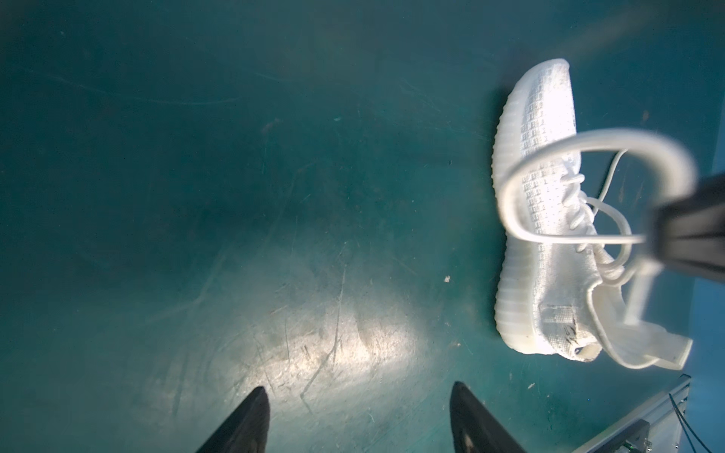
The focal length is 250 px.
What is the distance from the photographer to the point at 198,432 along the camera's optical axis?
0.15 m

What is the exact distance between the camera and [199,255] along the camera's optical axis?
144mm

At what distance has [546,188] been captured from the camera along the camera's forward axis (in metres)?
0.20

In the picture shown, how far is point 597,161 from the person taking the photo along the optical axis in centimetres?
30.5

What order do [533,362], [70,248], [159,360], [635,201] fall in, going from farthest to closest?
[635,201] > [533,362] > [159,360] > [70,248]

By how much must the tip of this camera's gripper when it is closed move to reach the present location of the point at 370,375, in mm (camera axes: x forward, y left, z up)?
(108, -11, -44)

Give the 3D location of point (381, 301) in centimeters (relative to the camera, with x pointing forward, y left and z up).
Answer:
(19.8, -1.9, -3.9)

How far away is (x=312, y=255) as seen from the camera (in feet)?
0.56

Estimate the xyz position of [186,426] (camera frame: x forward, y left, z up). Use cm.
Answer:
(15.1, 10.2, -9.9)

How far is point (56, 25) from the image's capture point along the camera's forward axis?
0.365 ft

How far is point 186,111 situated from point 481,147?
8.65 inches

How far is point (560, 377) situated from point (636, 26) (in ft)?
1.34

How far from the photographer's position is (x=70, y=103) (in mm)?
116

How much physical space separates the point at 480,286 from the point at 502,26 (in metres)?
0.21

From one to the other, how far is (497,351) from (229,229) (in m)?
0.28

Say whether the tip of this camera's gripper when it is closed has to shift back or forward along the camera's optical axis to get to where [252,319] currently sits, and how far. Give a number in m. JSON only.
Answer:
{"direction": "forward", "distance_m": 0.066}

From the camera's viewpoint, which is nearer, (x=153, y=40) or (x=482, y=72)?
(x=153, y=40)

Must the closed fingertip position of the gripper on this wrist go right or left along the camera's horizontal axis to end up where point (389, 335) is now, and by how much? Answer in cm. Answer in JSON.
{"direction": "right", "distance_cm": 2.7}

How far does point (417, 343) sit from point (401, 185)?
12.5 centimetres

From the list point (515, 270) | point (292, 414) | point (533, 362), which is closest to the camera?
point (292, 414)

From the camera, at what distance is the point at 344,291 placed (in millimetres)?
184

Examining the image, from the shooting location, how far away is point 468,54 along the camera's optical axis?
20.6 cm

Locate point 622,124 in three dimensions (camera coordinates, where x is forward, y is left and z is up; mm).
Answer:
(318, -332, 145)

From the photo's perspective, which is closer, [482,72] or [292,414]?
[292,414]

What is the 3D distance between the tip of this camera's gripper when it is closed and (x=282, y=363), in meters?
0.09

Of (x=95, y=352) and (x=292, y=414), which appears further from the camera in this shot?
(x=292, y=414)

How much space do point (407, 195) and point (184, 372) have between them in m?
0.18
